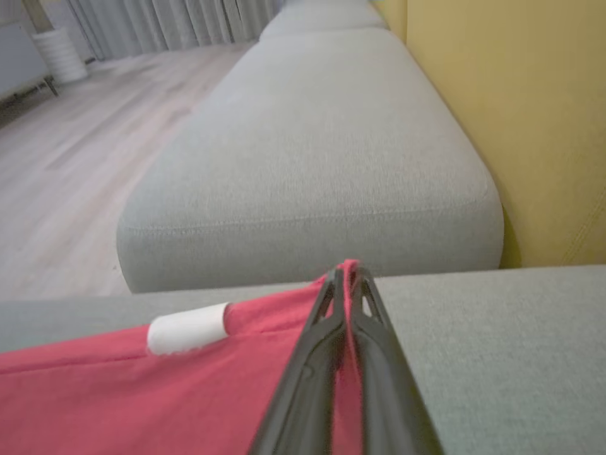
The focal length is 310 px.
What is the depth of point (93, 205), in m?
1.069
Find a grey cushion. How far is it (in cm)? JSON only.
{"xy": [320, 169], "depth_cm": 42.5}
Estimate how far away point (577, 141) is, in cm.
33.0
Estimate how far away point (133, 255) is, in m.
0.414
